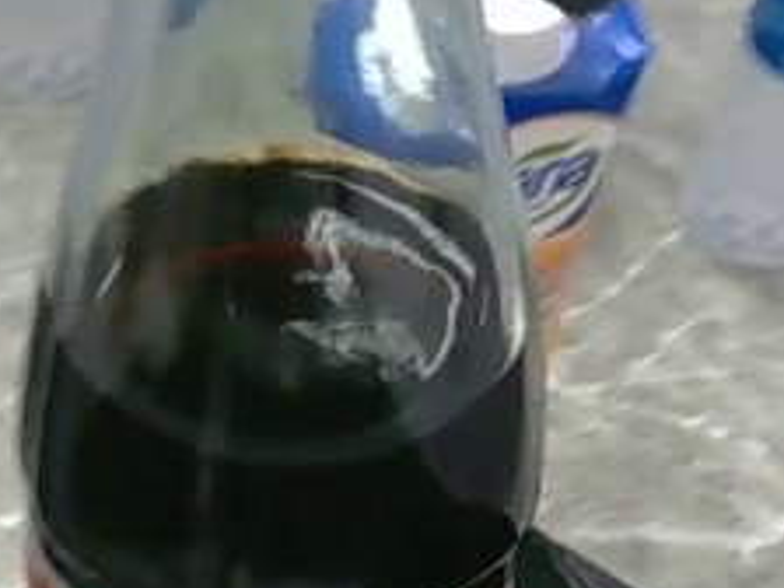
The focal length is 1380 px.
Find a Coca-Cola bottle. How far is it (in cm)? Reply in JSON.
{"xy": [281, 418], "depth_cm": 13.0}
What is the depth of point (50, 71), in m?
0.646
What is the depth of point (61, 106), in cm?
65.2
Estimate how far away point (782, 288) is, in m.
0.585
